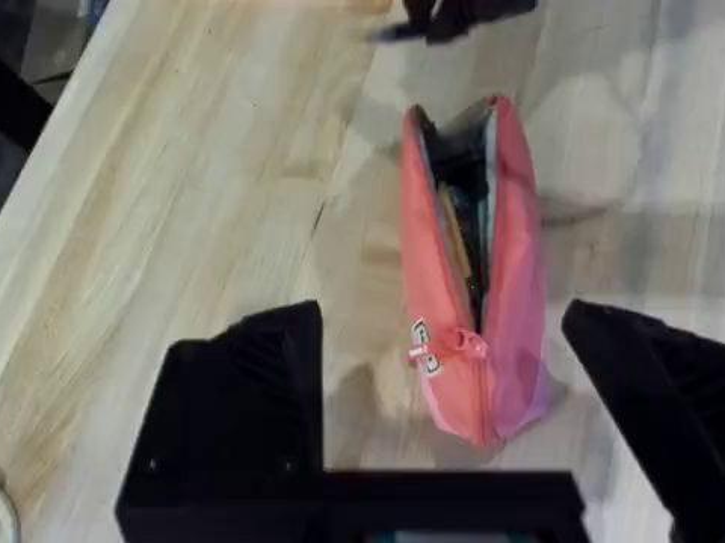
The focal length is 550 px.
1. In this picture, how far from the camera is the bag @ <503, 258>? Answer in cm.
About 33.9 cm.
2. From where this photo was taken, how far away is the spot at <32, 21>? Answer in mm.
It's about 1786 mm away.
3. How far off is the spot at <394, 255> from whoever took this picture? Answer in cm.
The spot at <394, 255> sits about 44.0 cm away.
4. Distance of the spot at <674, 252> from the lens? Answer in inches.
16.2 in or so.
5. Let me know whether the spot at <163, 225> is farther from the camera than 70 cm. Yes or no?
no
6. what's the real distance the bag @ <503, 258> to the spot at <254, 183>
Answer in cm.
About 24.1 cm apart.
